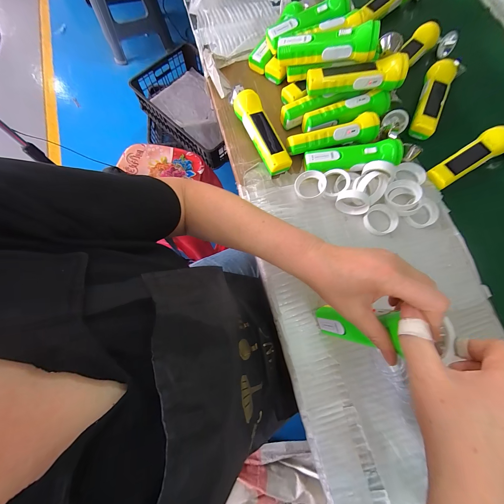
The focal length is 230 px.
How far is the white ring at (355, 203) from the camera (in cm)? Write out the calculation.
Edges: (335, 203), (371, 203)
Real span ≈ 6.0 cm
Apparent span = 371 − 335 = 36 px
Depth = focal length × real span / apparent span = 230 × 6.0 / 36 = 38.3 cm
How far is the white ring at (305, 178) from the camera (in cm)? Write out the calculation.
Edges: (293, 184), (326, 184)
Real span ≈ 5.7 cm
Apparent span = 326 − 293 = 33 px
Depth = focal length × real span / apparent span = 230 × 5.7 / 33 = 39.7 cm
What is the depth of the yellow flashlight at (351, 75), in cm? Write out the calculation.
Edges: (306, 88), (408, 69)
Real span ≈ 17.6 cm
Apparent span = √((408 − 306)² + (88 − 69)²) = 104 px
Depth = focal length × real span / apparent span = 230 × 17.6 / 104 = 38.9 cm
